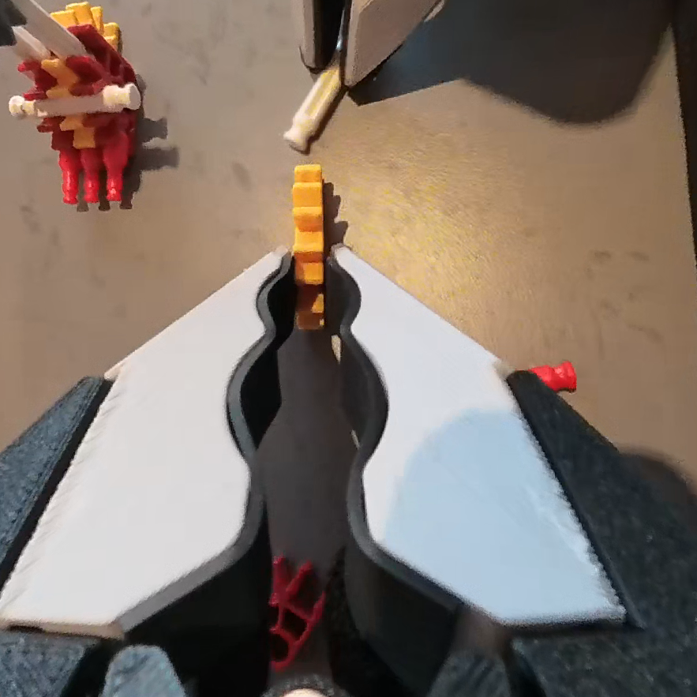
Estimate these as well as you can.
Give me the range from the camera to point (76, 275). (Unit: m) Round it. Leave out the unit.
0.16
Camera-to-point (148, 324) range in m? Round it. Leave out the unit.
0.16
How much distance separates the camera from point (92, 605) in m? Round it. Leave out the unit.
0.06
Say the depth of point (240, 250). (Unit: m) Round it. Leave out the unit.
0.16
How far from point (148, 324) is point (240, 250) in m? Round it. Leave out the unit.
0.03
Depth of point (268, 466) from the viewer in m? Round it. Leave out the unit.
0.15
